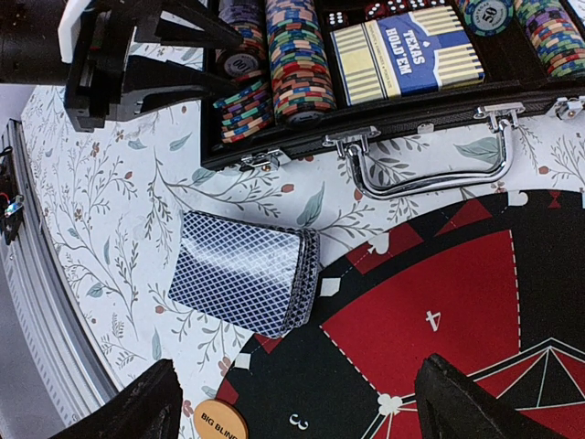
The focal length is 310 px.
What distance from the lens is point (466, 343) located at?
0.158m

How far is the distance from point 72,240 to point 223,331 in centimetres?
22.5

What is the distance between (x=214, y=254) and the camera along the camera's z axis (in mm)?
190

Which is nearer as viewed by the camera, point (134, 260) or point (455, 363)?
point (455, 363)

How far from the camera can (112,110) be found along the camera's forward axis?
0.148 meters

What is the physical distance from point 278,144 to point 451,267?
0.421ft

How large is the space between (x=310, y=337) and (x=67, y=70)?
8.45 inches

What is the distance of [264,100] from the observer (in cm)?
19.4

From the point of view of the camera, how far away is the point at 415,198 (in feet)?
0.605

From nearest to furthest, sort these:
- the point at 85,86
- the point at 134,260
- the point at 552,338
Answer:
the point at 85,86 → the point at 552,338 → the point at 134,260

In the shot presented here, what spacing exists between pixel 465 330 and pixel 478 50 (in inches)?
6.83

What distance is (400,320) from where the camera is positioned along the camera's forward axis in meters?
0.175

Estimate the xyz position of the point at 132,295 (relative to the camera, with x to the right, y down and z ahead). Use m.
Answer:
(-0.145, 0.070, 0.250)

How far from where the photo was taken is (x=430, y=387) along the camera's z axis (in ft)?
0.273

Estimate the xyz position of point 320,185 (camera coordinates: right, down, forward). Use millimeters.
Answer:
(18, -22, 207)

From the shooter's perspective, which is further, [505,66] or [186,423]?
[186,423]

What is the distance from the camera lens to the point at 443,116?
0.532 ft
